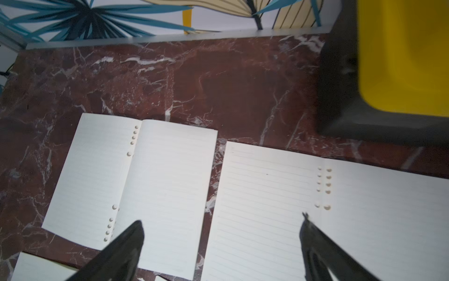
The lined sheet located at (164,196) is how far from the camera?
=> 26.3 cm
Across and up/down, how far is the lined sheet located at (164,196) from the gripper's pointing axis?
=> Left: 9.5 cm and down: 11.0 cm
